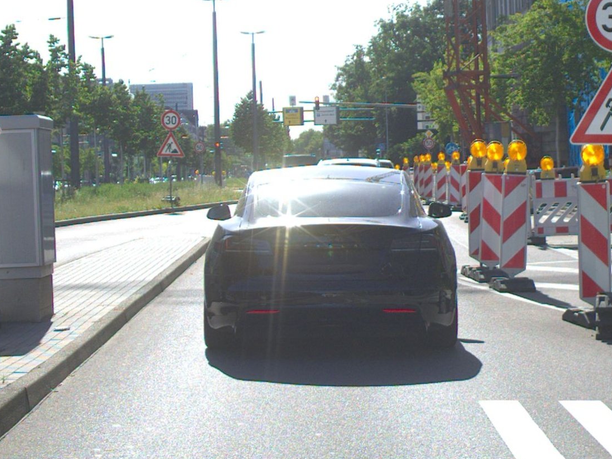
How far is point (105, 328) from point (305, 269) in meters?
2.72

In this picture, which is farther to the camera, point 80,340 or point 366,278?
point 80,340

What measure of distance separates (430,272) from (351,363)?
98 centimetres

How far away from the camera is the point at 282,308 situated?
13921 mm

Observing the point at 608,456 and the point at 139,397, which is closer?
the point at 608,456

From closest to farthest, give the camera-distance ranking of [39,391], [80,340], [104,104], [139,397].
[39,391]
[139,397]
[80,340]
[104,104]

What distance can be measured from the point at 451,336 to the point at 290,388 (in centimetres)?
190

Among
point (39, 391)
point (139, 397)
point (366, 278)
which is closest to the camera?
point (39, 391)

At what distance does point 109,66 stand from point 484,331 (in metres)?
63.3

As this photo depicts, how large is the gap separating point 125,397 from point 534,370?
313 cm

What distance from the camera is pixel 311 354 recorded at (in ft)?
48.8

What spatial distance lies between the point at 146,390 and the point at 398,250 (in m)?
2.42

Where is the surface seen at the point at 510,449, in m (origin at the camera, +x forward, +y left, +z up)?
(10.17, -1.09, -1.16)

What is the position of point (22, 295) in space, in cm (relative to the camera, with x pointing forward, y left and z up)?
(1638, 242, -56)

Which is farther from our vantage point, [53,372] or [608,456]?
[53,372]

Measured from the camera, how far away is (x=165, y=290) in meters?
19.9

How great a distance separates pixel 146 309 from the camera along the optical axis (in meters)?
18.0

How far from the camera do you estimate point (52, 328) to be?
16.0 m

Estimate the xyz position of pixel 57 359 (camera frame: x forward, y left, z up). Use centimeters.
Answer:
(1342, 173, -90)

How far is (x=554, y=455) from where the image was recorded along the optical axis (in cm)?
990

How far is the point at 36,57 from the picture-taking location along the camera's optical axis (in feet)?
189

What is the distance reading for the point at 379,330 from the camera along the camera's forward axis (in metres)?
13.8

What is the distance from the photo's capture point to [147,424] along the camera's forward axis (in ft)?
36.4
